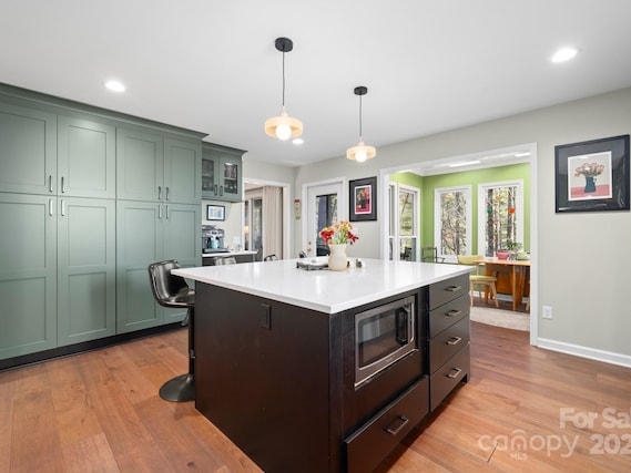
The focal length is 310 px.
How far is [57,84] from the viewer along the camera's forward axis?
8.75 feet

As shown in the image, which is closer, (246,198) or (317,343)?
(317,343)

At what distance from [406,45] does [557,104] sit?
1.99 meters

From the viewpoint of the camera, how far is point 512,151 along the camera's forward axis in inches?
133

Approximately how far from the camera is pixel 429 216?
649 cm

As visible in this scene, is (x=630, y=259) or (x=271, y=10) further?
(x=630, y=259)

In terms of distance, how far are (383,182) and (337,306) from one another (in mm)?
3666

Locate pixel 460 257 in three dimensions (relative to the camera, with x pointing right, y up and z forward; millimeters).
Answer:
(2452, -357, 5263)

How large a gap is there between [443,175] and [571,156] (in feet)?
11.0

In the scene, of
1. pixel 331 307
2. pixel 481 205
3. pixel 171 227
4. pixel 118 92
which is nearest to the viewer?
pixel 331 307

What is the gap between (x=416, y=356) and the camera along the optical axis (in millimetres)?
1751

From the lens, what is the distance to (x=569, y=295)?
9.84ft

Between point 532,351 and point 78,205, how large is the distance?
15.2 feet

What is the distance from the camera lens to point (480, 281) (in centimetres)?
486

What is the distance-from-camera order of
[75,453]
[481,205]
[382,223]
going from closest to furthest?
[75,453], [382,223], [481,205]

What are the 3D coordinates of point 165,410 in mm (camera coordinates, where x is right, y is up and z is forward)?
(-979, -1139, 2063)

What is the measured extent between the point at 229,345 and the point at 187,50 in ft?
6.52

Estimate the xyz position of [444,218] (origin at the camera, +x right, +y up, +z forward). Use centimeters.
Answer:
(261, 36, 634)

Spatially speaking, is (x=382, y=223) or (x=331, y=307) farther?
(x=382, y=223)

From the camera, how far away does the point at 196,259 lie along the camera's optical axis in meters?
3.97

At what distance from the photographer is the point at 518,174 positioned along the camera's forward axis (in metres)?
5.34

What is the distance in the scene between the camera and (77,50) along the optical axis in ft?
7.15

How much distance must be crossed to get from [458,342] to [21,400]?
3097mm
